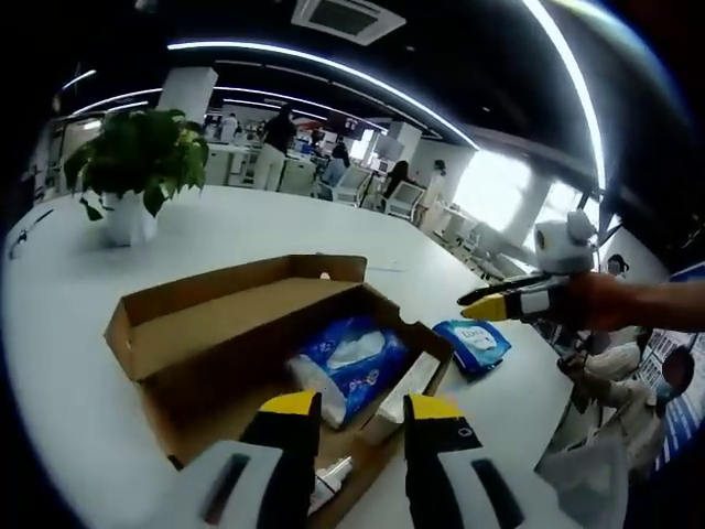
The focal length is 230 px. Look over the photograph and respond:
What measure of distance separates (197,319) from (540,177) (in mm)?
4871

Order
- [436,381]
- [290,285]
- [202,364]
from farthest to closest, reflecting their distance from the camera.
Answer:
1. [290,285]
2. [436,381]
3. [202,364]

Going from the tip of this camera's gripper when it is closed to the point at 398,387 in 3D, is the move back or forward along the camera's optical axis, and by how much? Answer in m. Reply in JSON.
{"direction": "forward", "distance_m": 0.092}

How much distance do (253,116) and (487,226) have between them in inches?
228.84

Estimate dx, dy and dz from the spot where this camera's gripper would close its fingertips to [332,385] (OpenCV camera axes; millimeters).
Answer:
(-28, 49, 94)

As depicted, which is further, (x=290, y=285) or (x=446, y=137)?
(x=446, y=137)

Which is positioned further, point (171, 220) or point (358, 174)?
point (358, 174)

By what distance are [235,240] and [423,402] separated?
20.21 inches

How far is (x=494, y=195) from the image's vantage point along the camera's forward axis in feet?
12.581

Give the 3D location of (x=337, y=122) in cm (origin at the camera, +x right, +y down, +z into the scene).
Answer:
(-33.2, -214.9, 248.5)

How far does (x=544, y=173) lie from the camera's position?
9.494 ft

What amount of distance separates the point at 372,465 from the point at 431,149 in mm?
6078

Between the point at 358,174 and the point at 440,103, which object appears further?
the point at 440,103

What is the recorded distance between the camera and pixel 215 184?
2279 mm

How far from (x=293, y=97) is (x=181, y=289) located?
6.130 metres

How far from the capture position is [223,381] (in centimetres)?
17.8

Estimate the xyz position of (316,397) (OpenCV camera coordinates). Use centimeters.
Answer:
(-2.3, 5.4, 10.3)

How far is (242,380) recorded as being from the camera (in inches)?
8.02

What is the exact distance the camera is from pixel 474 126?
10.949ft

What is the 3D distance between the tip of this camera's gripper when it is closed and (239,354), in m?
0.124

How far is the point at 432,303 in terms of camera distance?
0.540m

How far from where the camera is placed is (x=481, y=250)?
106.65 inches

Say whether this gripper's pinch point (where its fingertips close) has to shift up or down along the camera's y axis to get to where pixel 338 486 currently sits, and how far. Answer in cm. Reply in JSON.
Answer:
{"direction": "down", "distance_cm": 11.8}

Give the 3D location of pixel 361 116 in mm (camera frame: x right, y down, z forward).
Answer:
(-29, -4603, 5047)

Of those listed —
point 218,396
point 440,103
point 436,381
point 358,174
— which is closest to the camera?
point 218,396

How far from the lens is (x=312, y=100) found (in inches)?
166.66

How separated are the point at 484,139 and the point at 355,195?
3.487 metres
